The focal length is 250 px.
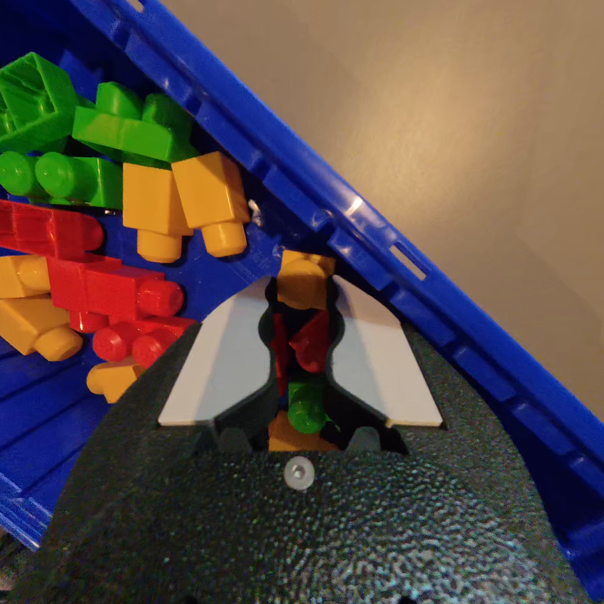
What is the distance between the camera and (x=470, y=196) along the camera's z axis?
16.2cm

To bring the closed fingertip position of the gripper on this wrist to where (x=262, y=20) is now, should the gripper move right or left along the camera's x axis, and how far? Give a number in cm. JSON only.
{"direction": "left", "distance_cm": 2.4}

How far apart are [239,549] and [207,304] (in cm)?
18.1

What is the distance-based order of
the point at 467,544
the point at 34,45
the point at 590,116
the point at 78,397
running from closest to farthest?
the point at 467,544
the point at 590,116
the point at 34,45
the point at 78,397

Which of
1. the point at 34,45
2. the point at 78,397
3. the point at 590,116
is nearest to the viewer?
the point at 590,116

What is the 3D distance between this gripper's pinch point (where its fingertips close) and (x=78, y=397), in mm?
224

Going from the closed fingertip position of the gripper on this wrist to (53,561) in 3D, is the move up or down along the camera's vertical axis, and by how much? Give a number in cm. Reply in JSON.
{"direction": "down", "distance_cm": 5.4}

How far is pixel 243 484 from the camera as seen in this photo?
47 mm

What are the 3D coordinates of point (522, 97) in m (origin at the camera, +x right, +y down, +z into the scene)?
(0.126, -0.117, 0.145)

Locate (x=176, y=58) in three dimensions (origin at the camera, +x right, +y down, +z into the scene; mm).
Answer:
(-39, -75, 78)

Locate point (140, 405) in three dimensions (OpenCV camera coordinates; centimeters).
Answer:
(-4.1, 2.7, 6.5)

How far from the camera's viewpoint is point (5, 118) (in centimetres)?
17.0

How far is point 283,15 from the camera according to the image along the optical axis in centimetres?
15.4

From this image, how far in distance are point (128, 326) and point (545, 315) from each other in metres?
0.297

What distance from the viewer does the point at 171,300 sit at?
7.30 inches

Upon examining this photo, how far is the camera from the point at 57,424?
19.5cm

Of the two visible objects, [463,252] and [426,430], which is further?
[463,252]

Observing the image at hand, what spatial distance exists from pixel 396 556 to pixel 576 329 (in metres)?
0.216

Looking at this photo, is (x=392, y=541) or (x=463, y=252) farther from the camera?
(x=463, y=252)

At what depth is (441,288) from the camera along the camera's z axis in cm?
8.2

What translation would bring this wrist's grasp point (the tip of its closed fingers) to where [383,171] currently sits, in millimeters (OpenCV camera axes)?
(54, -74, 23)

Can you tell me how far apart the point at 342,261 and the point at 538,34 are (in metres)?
0.159

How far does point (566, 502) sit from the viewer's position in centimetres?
11.2

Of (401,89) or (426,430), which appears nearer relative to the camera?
(426,430)

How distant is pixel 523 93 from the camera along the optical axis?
0.145 meters

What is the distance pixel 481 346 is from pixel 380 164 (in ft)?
0.434

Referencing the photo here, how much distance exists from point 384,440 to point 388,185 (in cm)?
15.7
